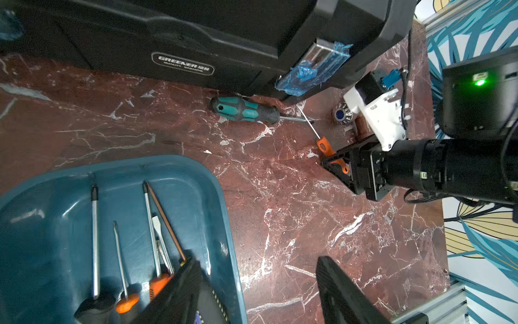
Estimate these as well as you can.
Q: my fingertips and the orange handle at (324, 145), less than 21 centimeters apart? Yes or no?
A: no
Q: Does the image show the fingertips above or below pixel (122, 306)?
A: above
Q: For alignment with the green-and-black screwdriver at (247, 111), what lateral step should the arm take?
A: left by 0.015 meters
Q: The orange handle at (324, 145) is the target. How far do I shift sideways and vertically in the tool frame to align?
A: right by 0.117 meters; down by 0.035 meters
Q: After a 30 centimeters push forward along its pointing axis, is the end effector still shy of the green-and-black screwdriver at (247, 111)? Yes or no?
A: no
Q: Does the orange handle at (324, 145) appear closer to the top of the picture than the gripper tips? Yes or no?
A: yes
